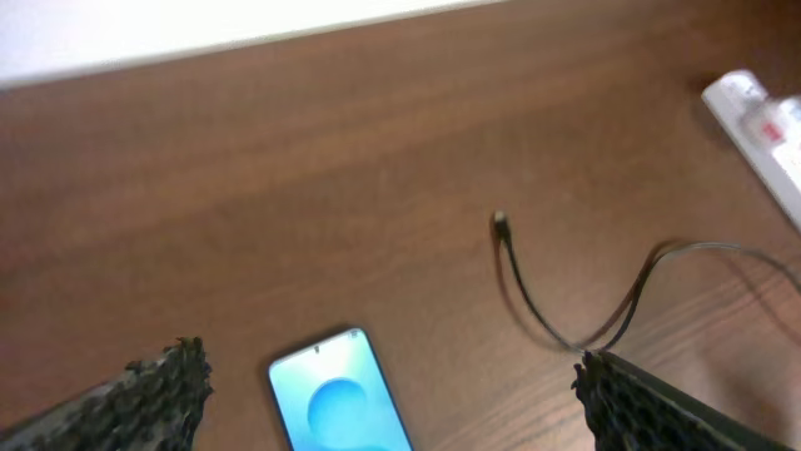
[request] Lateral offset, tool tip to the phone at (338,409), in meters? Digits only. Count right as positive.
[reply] -0.043
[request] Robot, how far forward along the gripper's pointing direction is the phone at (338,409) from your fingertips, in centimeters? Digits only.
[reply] 12.6
